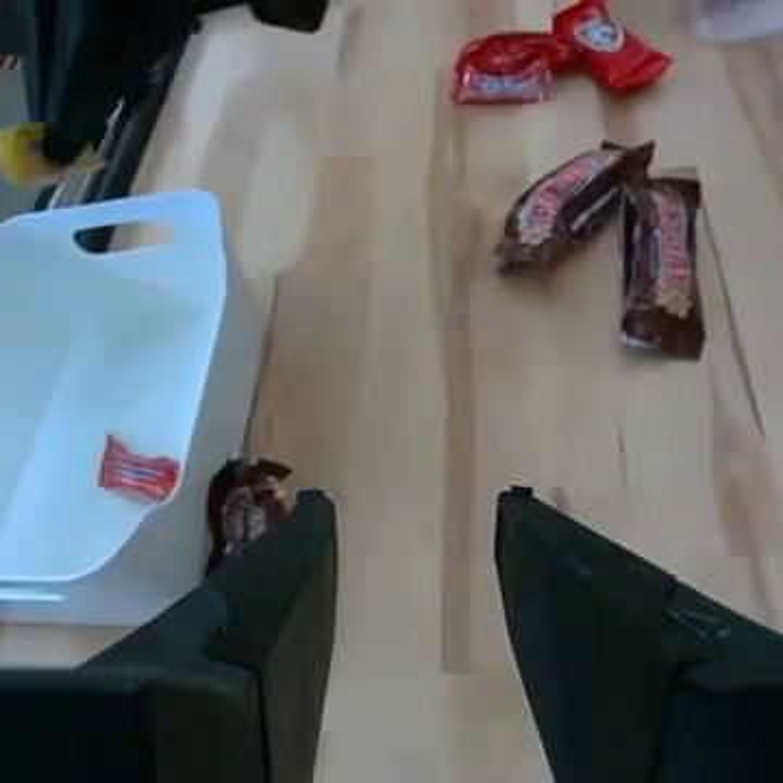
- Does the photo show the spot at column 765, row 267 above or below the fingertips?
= above
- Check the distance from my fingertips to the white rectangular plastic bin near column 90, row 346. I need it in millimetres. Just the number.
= 341
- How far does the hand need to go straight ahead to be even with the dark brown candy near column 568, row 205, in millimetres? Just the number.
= 263
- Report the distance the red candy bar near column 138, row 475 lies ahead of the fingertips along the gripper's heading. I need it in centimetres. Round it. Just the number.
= 21
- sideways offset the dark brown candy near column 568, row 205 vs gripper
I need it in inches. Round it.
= right by 4
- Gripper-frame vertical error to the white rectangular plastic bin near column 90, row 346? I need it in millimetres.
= down by 55
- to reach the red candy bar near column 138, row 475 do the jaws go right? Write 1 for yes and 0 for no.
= 0
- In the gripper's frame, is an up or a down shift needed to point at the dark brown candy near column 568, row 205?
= up
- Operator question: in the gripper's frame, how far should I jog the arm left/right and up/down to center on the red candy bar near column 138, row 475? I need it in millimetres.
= left by 114, then down by 93
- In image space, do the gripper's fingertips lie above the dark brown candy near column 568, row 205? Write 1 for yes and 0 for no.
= 0
